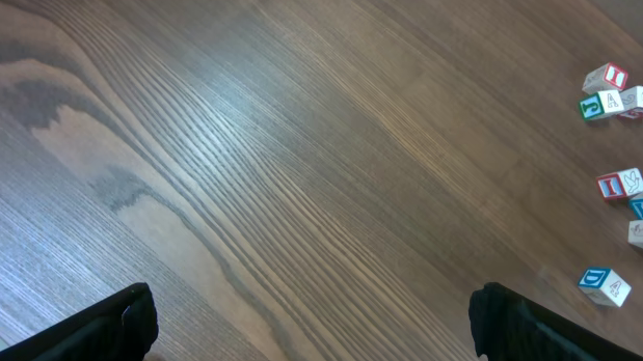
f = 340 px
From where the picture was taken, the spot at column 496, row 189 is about 16.0 inches away.
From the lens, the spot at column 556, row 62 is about 18.2 inches away.
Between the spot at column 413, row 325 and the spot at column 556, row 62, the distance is 15.8 inches.
